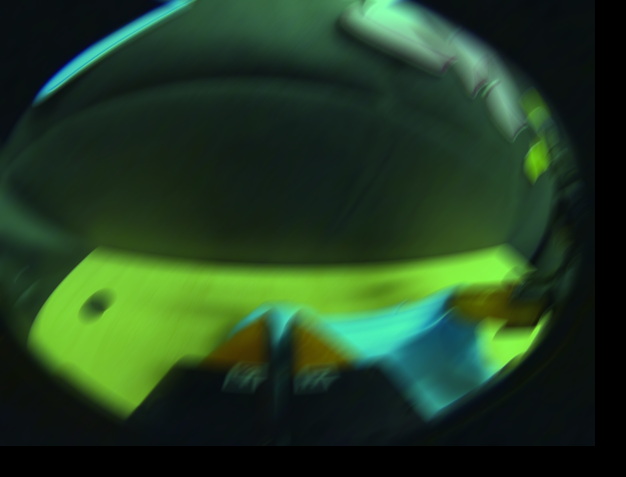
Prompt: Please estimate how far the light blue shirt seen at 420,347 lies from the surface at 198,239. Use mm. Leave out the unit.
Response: 298

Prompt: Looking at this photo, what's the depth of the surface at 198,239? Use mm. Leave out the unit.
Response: 204

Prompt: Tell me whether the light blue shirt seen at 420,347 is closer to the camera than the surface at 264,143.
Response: No.

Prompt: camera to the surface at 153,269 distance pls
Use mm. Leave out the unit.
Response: 236

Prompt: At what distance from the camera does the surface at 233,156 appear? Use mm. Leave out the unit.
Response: 135

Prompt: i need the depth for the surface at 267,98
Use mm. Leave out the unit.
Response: 104

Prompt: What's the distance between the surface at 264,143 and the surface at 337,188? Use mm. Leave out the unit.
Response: 76

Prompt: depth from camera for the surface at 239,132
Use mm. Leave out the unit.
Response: 121

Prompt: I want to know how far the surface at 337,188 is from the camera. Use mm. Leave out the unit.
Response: 167

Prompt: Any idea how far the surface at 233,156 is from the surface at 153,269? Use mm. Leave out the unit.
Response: 242

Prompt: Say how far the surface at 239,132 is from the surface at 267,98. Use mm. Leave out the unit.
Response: 34

